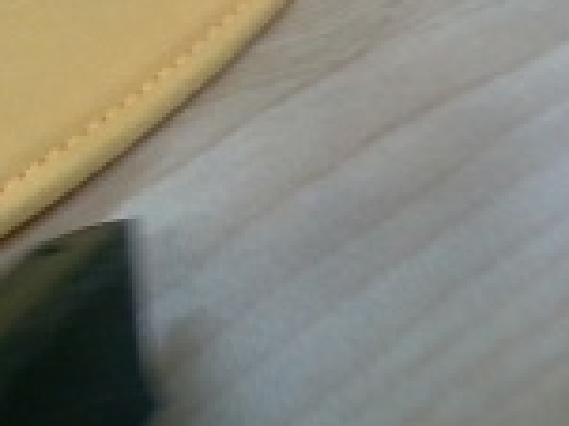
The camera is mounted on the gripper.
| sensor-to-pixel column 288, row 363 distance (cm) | 10 |
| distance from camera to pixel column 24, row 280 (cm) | 8 |
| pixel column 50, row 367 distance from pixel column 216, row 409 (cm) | 3 |
